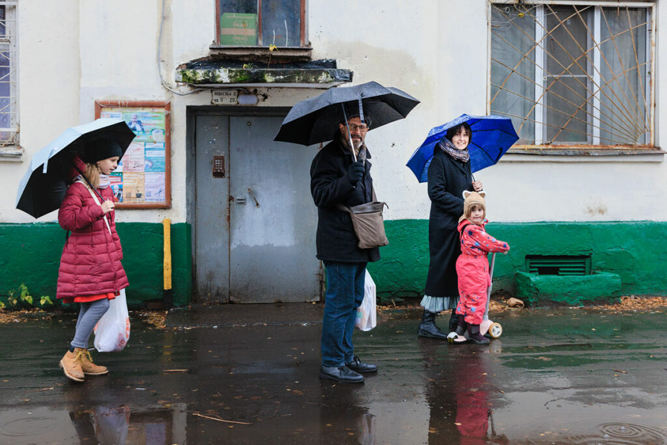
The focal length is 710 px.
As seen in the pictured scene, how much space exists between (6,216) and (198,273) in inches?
80.3

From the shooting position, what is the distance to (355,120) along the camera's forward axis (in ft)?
15.5

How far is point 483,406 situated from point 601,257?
4.16 m

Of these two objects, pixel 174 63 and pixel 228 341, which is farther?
pixel 174 63

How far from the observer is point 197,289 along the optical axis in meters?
7.62

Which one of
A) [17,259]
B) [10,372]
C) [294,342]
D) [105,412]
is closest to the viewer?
[105,412]

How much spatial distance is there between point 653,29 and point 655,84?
0.62 metres

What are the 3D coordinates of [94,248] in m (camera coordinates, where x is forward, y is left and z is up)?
(4.86, 1.64, -0.18)

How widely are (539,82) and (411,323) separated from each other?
3242mm

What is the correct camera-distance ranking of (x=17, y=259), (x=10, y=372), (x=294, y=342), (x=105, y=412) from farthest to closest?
1. (x=17, y=259)
2. (x=294, y=342)
3. (x=10, y=372)
4. (x=105, y=412)

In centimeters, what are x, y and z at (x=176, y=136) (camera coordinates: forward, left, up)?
(729, 162, 89)

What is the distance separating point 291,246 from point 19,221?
2829 millimetres

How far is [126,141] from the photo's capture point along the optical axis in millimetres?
5242

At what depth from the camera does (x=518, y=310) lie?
24.3 ft

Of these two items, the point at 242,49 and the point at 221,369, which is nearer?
the point at 221,369

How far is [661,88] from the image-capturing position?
7965 mm

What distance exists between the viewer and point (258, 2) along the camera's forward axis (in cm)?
741

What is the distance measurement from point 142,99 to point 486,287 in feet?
13.0

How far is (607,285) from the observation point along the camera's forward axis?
7.62 meters

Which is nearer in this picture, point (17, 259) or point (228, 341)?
point (228, 341)

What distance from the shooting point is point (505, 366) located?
5.20 meters

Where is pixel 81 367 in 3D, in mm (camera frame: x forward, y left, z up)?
(4887, 1745, -1002)

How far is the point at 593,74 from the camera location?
8070 millimetres
